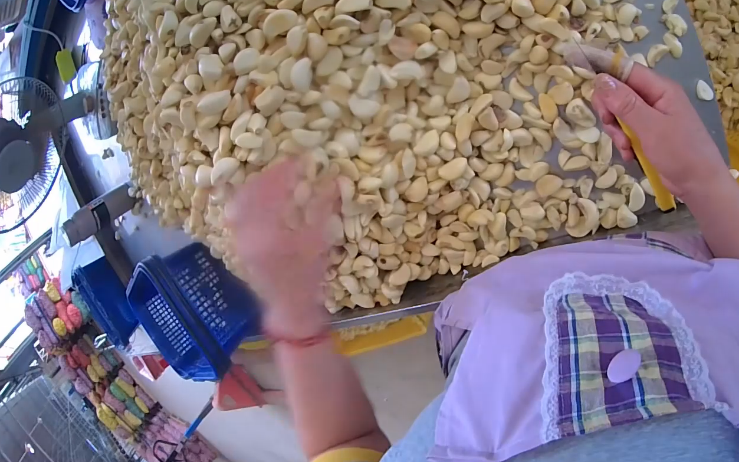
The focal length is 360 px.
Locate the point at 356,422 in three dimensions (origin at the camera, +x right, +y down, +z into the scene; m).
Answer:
(-0.023, 0.211, 0.365)

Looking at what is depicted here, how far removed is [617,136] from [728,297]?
15.0 centimetres

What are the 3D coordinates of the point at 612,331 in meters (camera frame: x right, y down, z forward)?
(0.132, 0.055, 0.161)

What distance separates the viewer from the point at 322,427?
341 mm

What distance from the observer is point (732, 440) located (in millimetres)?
82

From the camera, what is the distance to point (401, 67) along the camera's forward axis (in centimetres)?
31.9

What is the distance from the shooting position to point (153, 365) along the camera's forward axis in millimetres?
1906

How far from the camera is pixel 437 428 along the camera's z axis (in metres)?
0.189

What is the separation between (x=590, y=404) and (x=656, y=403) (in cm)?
3.3

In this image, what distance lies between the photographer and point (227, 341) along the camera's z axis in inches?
22.12

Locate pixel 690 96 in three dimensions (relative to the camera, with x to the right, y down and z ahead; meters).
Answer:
(0.303, -0.143, 0.233)

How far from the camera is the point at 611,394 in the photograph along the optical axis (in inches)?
4.99

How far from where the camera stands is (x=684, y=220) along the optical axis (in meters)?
0.263

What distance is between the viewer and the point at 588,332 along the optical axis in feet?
0.548
